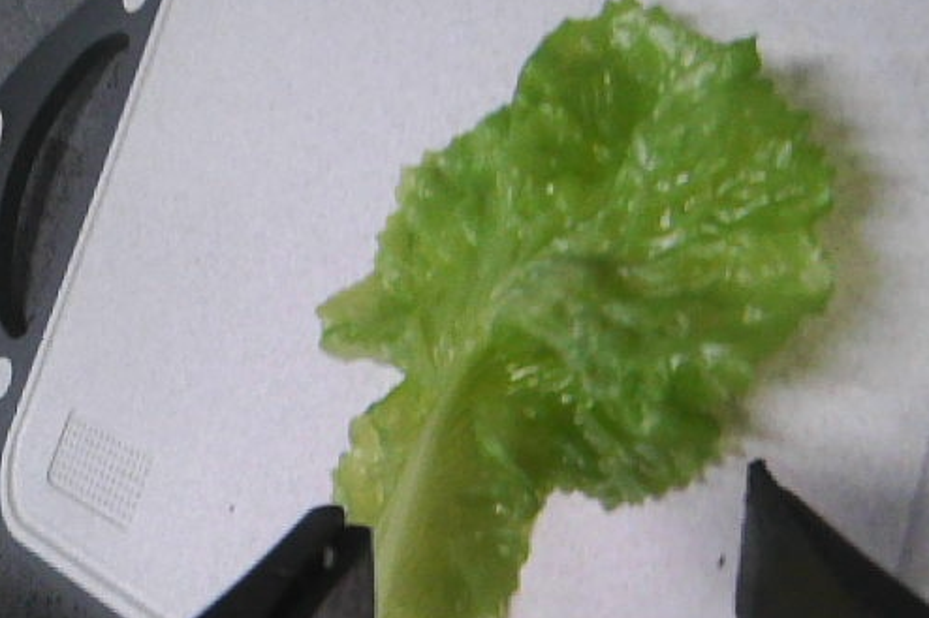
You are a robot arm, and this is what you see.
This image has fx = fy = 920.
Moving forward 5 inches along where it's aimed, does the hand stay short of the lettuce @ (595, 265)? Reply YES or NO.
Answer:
NO
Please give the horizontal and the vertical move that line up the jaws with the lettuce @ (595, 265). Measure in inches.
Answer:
right: 0.4 inches, up: 0.5 inches
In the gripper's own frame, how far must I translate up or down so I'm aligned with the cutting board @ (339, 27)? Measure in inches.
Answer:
up: 2.1 inches
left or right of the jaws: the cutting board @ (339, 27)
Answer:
left
